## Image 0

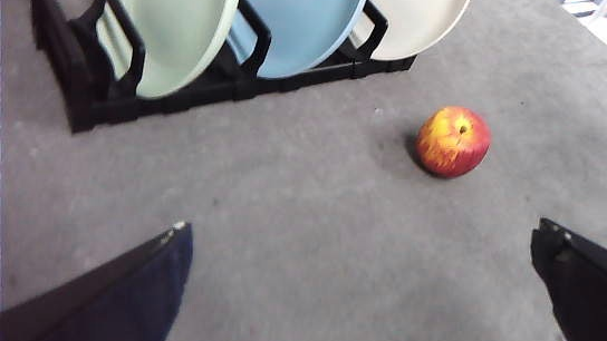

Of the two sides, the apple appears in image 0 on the right.
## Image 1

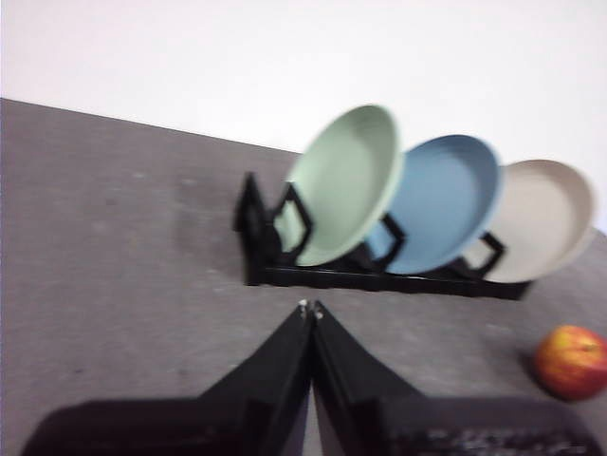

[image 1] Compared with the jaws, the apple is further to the right in the image.
